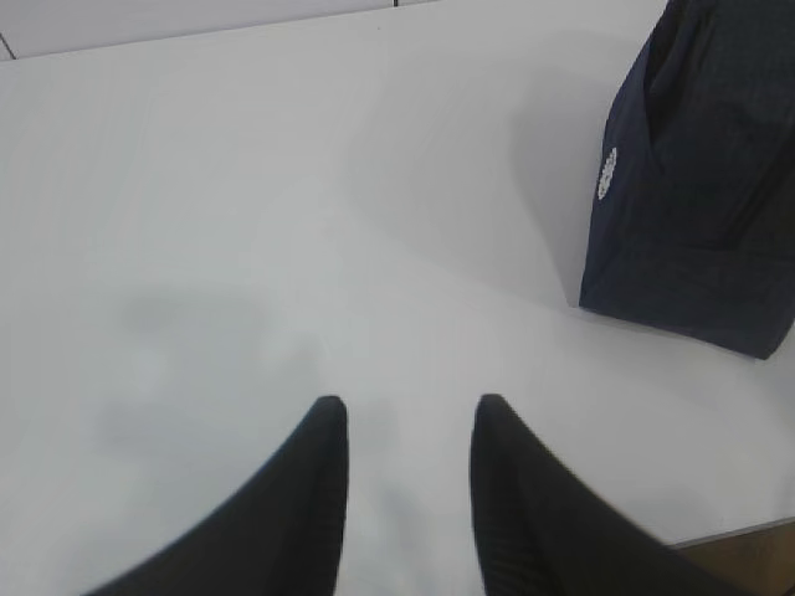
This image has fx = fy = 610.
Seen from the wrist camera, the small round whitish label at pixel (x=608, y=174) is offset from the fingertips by 13 centimetres right.
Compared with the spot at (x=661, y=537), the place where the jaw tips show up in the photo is higher.
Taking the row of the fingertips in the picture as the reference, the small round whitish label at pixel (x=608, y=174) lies above it.
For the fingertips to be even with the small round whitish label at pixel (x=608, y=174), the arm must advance 30 centimetres.
